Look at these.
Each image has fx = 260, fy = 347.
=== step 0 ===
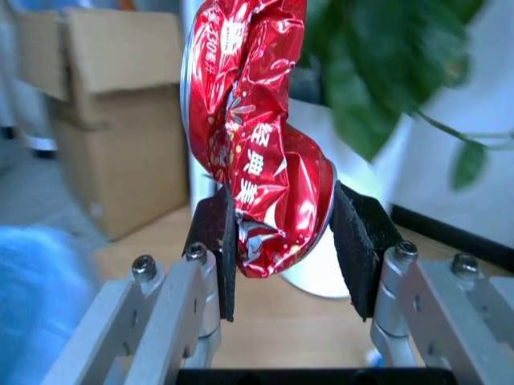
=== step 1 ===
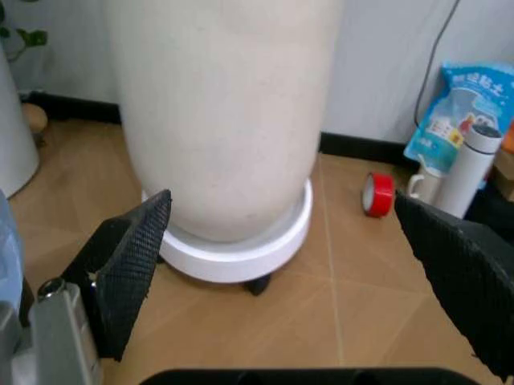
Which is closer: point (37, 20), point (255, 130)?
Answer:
point (255, 130)
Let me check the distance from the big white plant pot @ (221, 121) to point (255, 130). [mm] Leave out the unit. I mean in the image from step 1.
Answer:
49
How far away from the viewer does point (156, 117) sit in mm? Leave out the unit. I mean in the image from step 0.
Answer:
895
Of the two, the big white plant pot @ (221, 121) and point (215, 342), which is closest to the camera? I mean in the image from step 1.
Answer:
big white plant pot @ (221, 121)
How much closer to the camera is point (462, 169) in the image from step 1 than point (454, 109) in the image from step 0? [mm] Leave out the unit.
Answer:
225
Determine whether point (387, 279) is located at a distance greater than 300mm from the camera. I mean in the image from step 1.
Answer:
yes
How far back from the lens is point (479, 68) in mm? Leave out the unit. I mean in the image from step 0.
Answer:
791
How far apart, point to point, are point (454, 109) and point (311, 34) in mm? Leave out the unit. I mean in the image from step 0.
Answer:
736
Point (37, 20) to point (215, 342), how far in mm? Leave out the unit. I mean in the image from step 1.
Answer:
995
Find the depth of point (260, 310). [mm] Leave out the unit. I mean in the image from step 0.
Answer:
706
